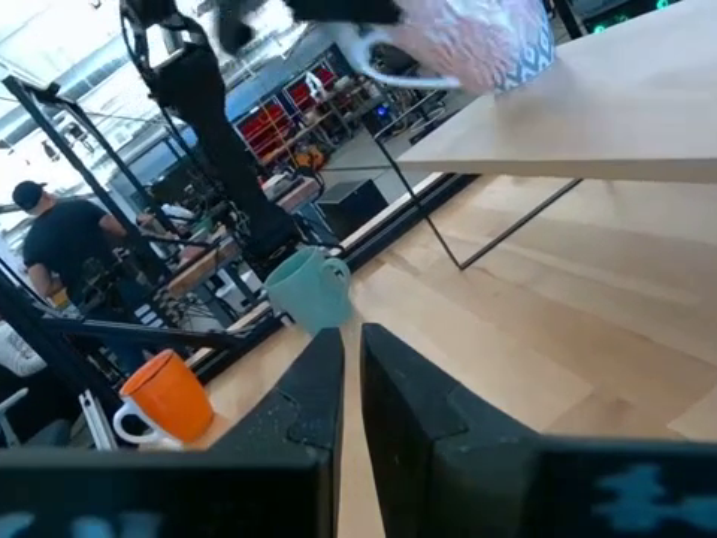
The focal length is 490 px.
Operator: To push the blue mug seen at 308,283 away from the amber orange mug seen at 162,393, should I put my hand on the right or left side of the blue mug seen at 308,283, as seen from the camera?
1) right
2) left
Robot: 2) left
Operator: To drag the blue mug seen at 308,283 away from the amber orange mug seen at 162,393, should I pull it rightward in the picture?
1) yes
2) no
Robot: 1) yes
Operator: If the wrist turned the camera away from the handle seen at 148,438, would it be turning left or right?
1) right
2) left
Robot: 1) right
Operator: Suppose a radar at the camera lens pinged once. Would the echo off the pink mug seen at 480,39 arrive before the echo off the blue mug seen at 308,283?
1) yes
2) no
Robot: 1) yes
